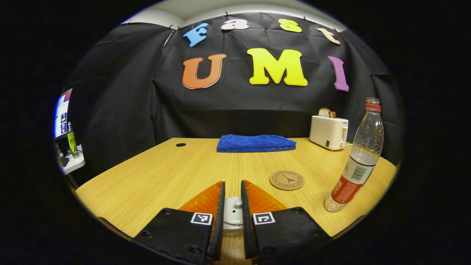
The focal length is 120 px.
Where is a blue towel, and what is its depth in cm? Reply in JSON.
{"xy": [234, 144], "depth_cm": 46.8}
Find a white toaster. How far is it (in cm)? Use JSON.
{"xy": [329, 128], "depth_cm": 37.9}
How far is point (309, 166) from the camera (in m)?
0.286
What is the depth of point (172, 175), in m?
0.263
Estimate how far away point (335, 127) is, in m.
0.346
